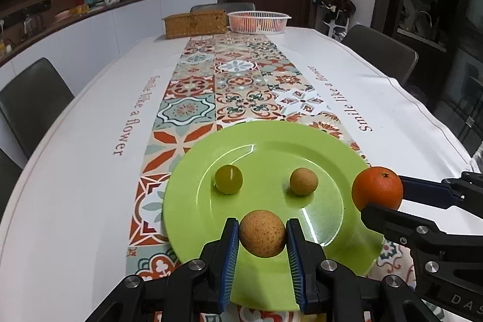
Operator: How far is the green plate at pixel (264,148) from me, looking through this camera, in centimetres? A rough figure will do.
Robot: 26 centimetres
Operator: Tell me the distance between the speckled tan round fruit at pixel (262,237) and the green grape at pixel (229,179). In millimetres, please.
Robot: 108 millimetres
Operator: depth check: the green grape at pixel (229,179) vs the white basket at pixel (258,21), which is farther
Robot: the white basket
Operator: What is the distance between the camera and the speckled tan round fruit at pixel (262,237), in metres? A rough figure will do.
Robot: 0.10 metres
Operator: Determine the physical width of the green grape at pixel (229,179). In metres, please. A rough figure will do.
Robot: 0.03 metres
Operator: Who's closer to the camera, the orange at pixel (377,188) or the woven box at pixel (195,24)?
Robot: the orange
